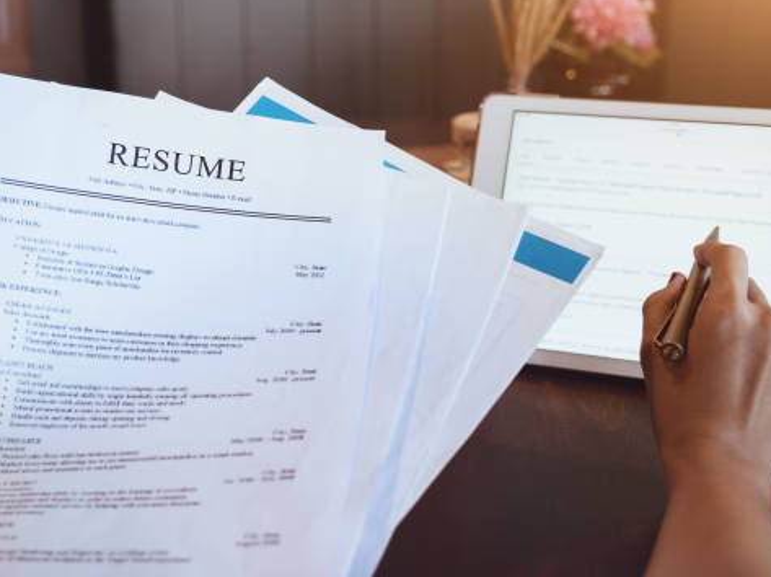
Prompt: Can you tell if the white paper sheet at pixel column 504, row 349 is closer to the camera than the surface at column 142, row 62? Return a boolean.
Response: True

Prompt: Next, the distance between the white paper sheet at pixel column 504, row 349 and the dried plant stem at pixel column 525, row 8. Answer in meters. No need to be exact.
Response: Somewhere around 0.86 m.

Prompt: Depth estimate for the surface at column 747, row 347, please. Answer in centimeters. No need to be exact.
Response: About 59 cm.

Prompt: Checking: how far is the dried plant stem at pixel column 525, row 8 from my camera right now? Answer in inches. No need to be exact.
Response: Estimated at 55 in.

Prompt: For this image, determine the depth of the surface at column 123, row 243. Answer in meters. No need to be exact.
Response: I'd estimate 0.60 m.

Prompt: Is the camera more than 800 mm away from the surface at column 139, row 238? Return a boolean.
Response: False

